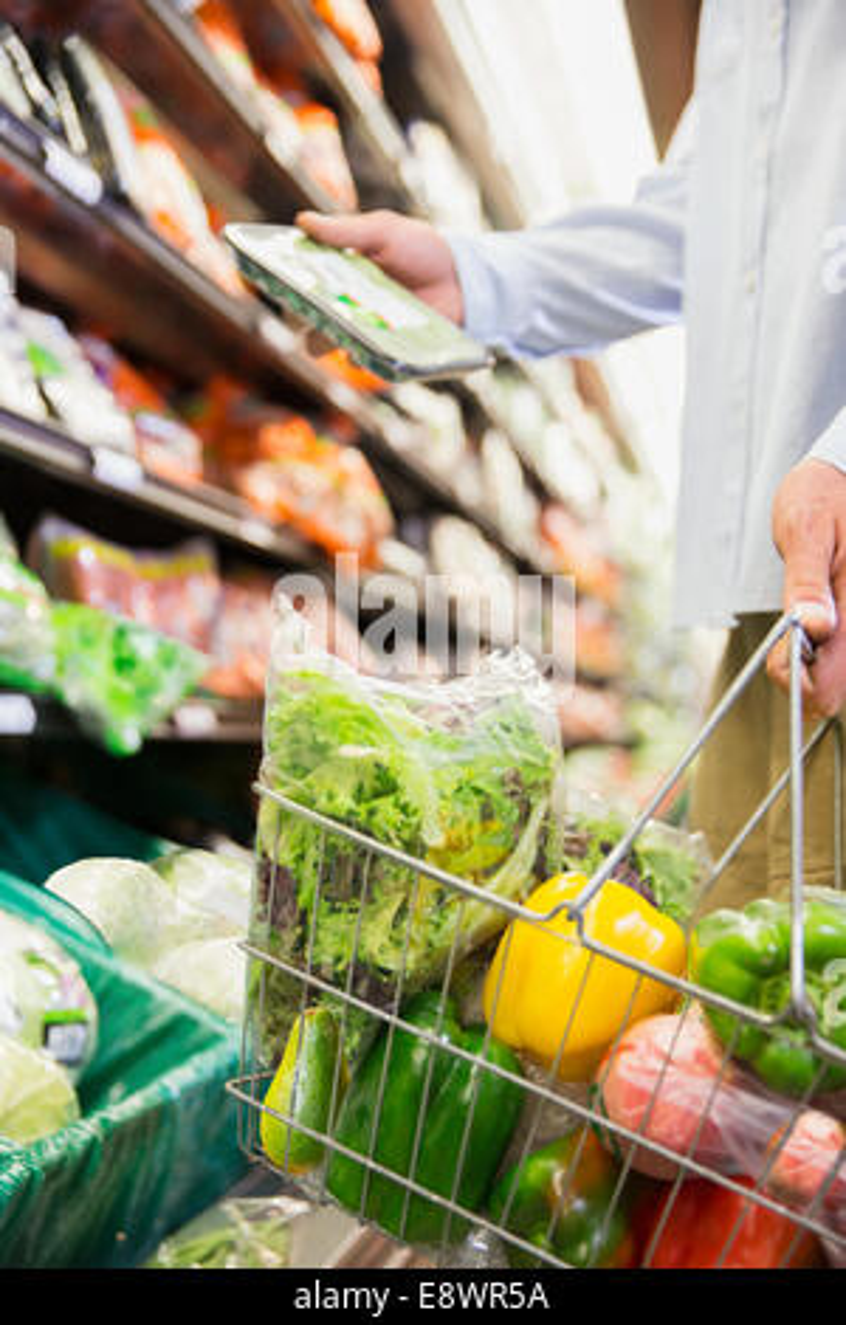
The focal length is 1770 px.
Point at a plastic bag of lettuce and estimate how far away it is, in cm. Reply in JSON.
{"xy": [396, 799], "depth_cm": 79.8}
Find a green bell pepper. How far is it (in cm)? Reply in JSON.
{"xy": [444, 1129], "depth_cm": 76.5}
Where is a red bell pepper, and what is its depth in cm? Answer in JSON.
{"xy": [723, 1224], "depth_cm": 71.7}
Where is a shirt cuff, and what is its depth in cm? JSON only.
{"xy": [477, 286], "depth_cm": 137.9}
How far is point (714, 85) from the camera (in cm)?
128.5
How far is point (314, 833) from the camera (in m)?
0.81
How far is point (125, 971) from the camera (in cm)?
118.9
